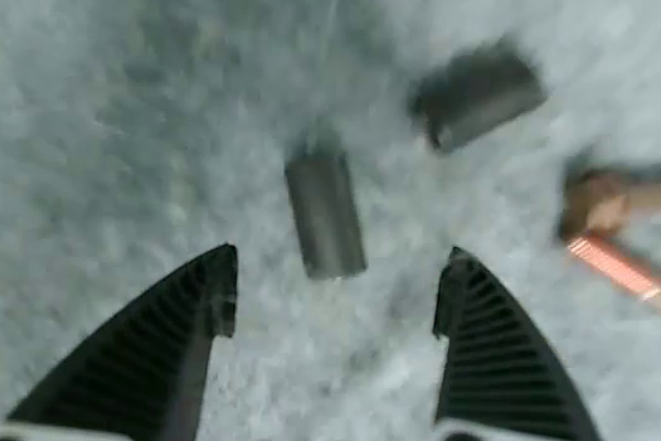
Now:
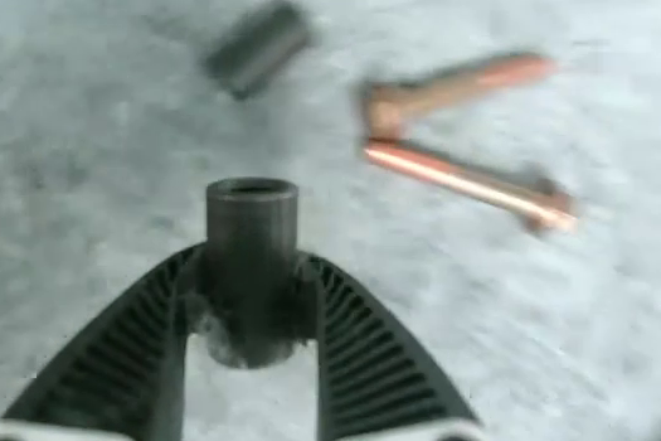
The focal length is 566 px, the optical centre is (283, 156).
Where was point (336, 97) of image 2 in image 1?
[545, 171]
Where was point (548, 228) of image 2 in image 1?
out of view
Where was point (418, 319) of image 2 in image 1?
hidden
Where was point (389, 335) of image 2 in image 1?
on the gripper
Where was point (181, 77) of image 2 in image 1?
[380, 113]
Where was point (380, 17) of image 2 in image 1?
[615, 87]
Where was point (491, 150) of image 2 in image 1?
out of view
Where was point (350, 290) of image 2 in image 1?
on the gripper
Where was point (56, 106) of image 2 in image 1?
[243, 119]
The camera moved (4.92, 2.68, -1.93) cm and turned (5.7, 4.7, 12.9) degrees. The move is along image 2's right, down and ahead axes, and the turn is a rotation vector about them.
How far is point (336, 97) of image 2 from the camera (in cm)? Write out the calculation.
In image 1: (545, 171)
Lens distortion: small
Corrected for the turn = (545, 171) rotated by (-5.7, -4.7, -12.9) degrees = (495, 174)
Parallax in x = 495 - 336 = 159 px
Pixels from centre = 495 - 283 = 212 px
Depth = (focal length × move right - pixels from centre × move ahead) / parallax = (566 × 4.92 - 212 × (-1.93)) / 159 = (2784.72 - (-409.16)) / 159 = 3193.88 / 159 = 20.1 cm
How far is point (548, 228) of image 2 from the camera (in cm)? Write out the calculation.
In image 1: out of view, so can't triangulate
Depth ≈ 20.8 cm
